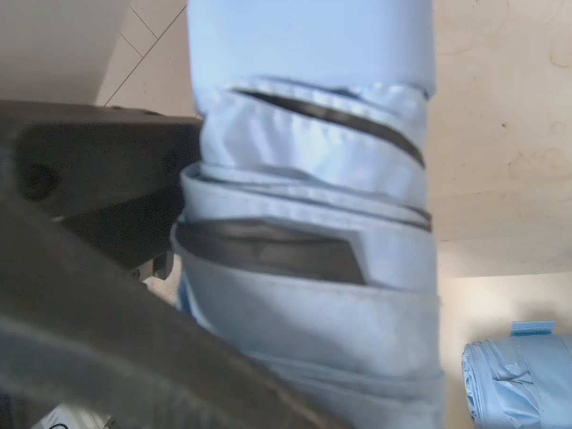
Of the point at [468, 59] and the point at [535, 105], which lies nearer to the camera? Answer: The point at [535, 105].
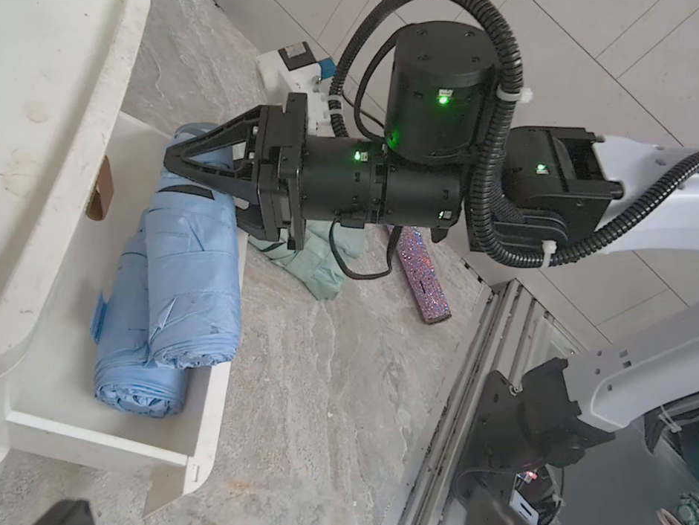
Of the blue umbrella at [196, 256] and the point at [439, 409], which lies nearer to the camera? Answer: The blue umbrella at [196, 256].
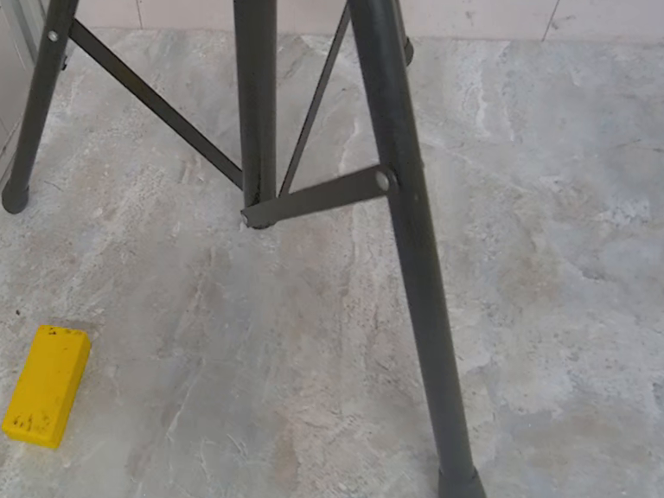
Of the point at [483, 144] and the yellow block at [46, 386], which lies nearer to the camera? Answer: The yellow block at [46, 386].
